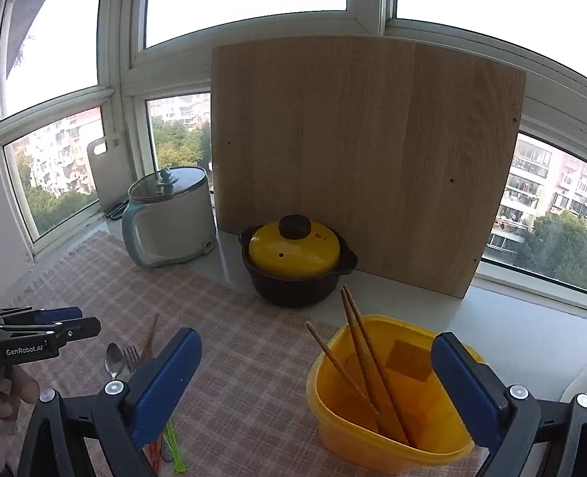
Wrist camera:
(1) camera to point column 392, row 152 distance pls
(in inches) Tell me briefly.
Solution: The camera sees point column 392, row 152 at a depth of 15.6 inches.
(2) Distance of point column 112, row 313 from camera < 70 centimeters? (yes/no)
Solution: yes
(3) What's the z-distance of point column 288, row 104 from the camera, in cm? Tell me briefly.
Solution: Point column 288, row 104 lies at roughly 43.6 centimeters from the camera.
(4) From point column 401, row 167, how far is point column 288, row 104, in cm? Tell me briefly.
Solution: A string stretched from point column 401, row 167 to point column 288, row 104 would measure 21.7 centimeters.
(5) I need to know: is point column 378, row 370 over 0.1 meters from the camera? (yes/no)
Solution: yes
